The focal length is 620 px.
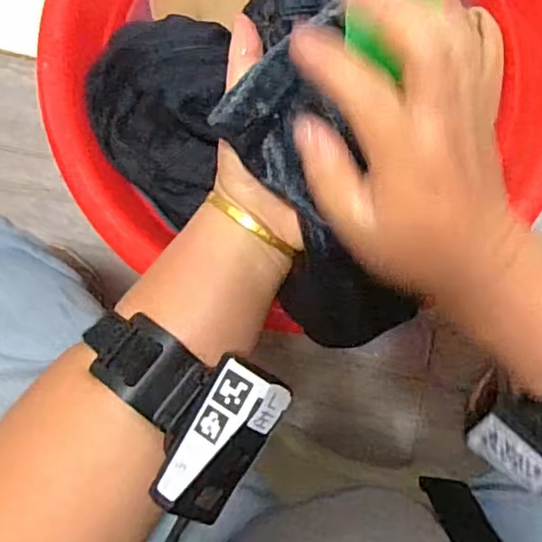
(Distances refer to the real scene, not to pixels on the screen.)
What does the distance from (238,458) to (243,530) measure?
0.136 m

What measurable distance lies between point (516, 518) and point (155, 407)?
227 mm

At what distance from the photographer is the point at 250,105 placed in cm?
29.0

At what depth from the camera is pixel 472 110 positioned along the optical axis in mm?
253

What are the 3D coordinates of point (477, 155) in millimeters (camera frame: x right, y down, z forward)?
(89, -51, 259)

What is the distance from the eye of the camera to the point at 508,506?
15.04 inches

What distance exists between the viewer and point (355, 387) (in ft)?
2.255

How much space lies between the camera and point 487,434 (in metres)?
0.316

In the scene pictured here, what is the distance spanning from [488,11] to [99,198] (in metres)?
0.412

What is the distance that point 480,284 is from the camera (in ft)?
0.880

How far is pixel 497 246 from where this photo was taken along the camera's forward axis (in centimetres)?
27.3

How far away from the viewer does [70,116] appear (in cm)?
53.9

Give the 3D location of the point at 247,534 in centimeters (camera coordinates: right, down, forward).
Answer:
(-1.3, 15.2, 39.4)

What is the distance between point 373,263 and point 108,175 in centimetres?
34.0

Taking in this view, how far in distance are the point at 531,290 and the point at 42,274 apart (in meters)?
0.259

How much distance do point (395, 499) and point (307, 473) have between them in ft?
0.978

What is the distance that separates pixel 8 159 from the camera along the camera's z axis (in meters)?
0.707

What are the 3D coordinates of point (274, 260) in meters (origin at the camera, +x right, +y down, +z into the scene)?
(0.002, -0.008, 0.328)
